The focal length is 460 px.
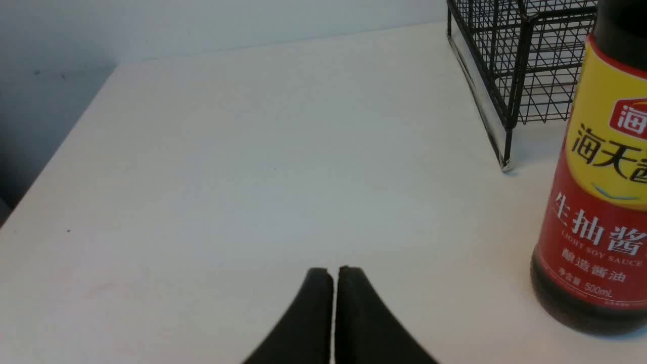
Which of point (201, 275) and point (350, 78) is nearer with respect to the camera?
point (201, 275)

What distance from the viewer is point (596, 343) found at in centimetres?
24.4

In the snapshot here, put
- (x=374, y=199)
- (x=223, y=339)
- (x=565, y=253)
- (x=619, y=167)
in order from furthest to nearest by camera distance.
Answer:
(x=374, y=199)
(x=223, y=339)
(x=565, y=253)
(x=619, y=167)

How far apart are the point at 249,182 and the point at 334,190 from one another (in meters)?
0.074

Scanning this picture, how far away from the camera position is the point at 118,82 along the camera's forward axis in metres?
0.548

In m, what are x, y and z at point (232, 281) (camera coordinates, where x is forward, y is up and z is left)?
(0.309, -0.064, 0.063)

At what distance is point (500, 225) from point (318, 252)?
0.125 m

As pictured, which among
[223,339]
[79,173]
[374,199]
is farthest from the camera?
[79,173]

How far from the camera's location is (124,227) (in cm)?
36.4

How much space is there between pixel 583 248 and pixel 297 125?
0.279 metres

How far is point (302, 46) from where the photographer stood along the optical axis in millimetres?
551

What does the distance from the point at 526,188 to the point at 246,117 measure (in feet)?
0.870

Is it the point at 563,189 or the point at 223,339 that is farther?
the point at 223,339

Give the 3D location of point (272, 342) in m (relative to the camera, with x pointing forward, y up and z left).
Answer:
(0.080, -0.027, 0.009)

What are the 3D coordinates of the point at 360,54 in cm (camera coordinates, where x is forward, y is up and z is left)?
(51.7, 15.1, -4.0)

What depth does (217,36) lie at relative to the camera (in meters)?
0.564

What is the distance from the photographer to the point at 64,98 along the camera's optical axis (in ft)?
2.068

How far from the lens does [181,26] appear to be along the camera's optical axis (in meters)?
0.558

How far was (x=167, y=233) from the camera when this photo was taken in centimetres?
35.2

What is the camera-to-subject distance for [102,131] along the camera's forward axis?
1.555 ft

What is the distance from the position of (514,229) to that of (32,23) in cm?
59.0

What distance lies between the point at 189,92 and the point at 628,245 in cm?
43.9

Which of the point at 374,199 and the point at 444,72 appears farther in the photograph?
the point at 444,72
